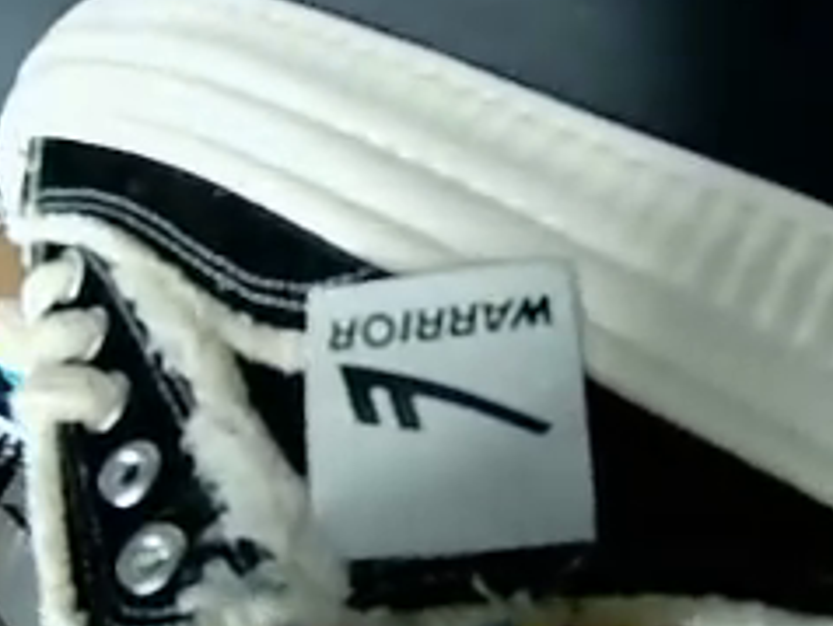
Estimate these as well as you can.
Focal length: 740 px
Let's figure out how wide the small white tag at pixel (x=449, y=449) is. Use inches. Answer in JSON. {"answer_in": 1.4}
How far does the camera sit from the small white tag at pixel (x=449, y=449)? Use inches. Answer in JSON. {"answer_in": 3.5}
